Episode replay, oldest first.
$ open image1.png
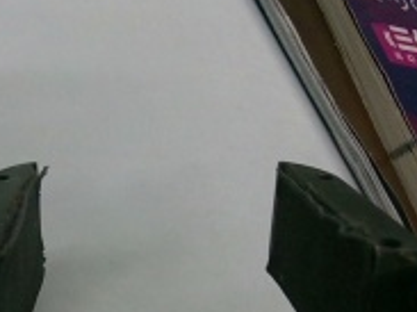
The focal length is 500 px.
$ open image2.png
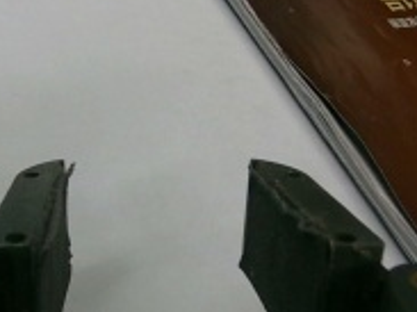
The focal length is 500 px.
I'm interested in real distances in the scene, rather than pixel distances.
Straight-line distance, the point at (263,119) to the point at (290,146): 0.6 in.
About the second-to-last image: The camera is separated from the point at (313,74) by 8.5 in.
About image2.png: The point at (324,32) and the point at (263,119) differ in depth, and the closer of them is the point at (263,119).
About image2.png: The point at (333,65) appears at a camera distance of 8.6 in.
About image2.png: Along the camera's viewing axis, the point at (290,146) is 7.5 in out.
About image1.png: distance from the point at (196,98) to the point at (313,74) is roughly 2.3 in
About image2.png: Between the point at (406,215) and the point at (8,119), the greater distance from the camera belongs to the point at (406,215).
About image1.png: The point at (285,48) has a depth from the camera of 8.9 in.
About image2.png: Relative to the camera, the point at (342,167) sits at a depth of 7.7 in.
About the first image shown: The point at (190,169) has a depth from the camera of 6.4 in.
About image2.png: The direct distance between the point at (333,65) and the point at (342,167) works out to 1.9 in.
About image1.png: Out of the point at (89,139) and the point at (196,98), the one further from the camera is the point at (196,98).
